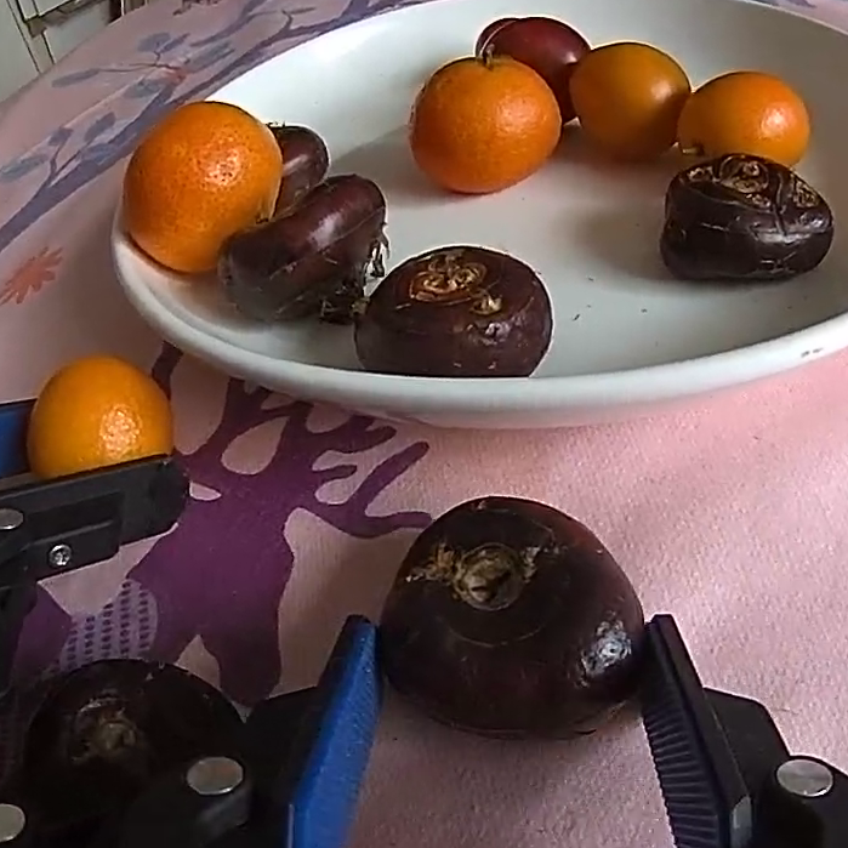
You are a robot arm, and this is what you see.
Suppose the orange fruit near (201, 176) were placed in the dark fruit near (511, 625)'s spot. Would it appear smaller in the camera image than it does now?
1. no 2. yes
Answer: 1.
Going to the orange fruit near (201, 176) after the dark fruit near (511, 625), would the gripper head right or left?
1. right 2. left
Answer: 2.
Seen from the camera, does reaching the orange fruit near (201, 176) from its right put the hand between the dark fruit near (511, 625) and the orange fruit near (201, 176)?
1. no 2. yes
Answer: 2.
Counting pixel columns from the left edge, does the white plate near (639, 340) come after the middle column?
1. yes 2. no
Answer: 1.
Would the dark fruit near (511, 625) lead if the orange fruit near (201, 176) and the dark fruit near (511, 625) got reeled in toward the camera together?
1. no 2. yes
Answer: 2.
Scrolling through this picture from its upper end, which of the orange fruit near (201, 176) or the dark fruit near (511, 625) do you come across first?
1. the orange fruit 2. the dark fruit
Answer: 1.
